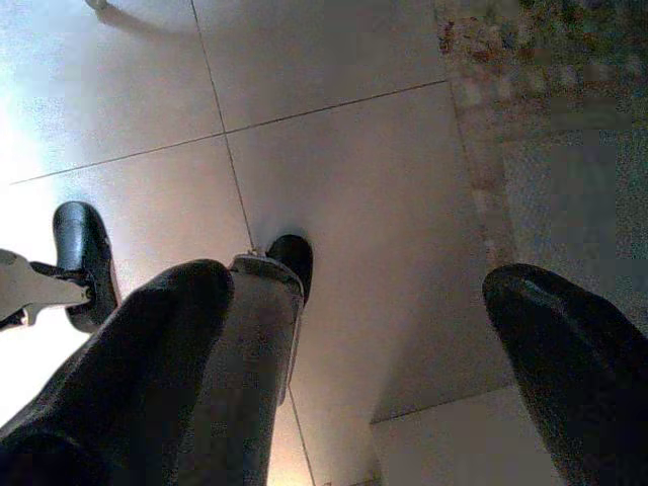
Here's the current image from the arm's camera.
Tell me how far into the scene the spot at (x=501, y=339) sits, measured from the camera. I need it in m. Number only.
0.095

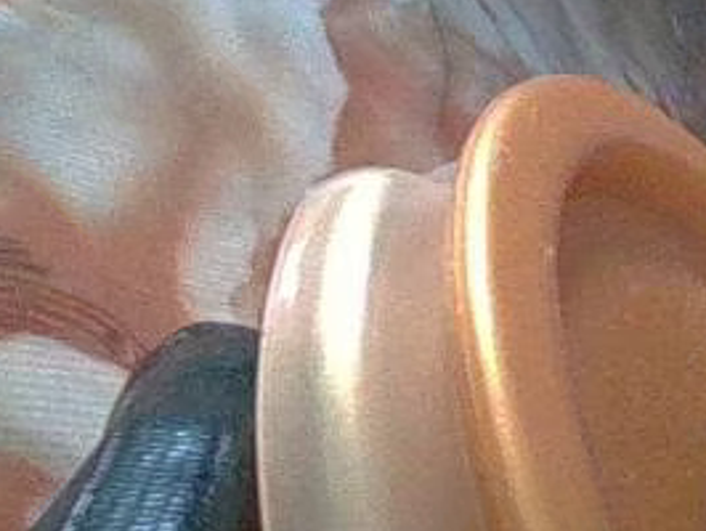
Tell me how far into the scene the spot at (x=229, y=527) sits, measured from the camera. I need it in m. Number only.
0.076

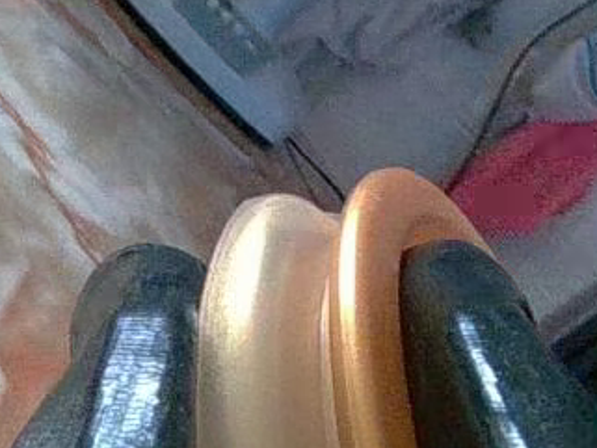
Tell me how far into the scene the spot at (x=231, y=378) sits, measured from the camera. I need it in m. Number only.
0.077

